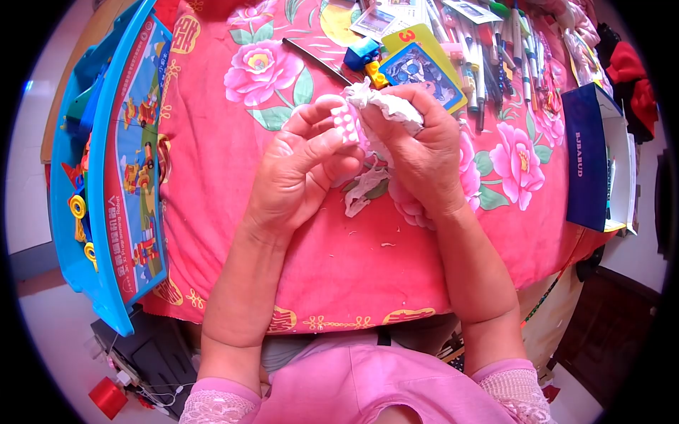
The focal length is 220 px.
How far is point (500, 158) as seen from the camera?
0.211 meters

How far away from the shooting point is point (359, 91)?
147 millimetres

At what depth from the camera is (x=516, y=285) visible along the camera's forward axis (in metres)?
0.251

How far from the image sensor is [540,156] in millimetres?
211

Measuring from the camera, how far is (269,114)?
0.216m

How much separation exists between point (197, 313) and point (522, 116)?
1.862 ft

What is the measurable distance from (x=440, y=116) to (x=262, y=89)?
0.640ft

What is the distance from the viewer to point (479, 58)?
181mm

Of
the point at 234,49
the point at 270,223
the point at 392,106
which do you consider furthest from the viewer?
the point at 234,49

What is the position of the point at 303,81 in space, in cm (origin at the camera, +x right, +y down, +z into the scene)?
(-4.0, -14.6, 21.0)

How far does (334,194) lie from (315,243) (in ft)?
0.182

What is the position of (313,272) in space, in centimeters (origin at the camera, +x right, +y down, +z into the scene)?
(-2.8, 6.7, 23.3)

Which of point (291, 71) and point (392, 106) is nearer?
point (392, 106)

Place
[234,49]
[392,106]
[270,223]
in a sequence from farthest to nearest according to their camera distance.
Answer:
[234,49] > [270,223] > [392,106]

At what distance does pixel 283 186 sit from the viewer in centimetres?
15.8

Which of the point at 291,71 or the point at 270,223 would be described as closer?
the point at 270,223

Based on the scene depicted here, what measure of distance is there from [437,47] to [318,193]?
0.218 meters

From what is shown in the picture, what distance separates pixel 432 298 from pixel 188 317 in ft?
1.205

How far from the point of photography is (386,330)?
1.289 ft

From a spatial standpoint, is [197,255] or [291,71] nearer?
[291,71]

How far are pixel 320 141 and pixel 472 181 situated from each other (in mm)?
182

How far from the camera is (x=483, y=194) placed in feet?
0.733

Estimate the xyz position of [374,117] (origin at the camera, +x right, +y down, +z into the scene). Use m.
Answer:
(0.027, -0.072, 0.153)
